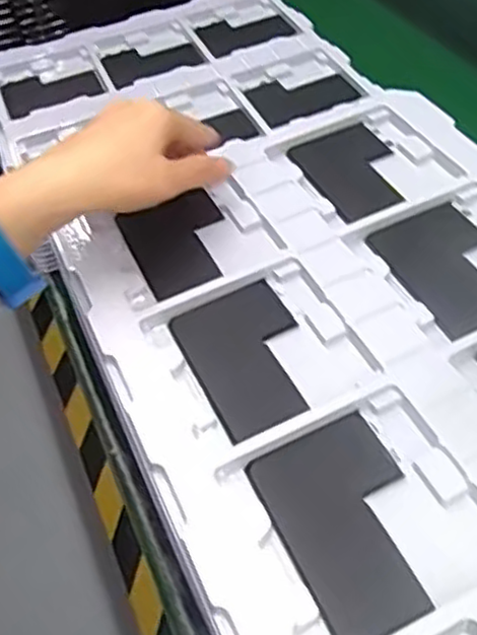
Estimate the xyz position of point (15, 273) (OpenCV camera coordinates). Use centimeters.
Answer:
(-11.7, -2.3, 38.1)

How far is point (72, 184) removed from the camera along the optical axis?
36.9 cm

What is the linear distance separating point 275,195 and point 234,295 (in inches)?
3.22

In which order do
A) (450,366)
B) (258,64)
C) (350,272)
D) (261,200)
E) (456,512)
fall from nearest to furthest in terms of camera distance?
(456,512) < (450,366) < (350,272) < (261,200) < (258,64)

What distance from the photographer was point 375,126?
51.4 cm

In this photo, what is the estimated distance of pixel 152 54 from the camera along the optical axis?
0.704m

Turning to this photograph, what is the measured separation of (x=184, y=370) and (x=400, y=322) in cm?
11.7

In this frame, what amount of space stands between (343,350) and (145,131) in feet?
0.529

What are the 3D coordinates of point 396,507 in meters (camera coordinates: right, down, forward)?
(0.069, 0.082, 0.338)

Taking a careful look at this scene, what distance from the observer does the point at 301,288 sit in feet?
1.379

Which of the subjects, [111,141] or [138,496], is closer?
[111,141]

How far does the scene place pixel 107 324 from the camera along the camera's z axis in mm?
408

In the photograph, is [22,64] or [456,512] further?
[22,64]

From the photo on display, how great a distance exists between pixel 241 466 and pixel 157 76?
0.419 meters

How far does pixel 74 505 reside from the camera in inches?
45.58

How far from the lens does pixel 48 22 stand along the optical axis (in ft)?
2.545

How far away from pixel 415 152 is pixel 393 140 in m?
0.025

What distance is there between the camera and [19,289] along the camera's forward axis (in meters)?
0.387

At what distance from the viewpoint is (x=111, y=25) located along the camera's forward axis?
71.9 centimetres

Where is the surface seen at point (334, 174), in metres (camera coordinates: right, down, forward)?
(0.081, -0.121, 0.615)

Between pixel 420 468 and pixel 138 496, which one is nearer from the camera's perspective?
pixel 420 468

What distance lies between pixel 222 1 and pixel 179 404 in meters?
0.525

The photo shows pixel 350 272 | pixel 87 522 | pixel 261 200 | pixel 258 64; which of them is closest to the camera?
pixel 350 272
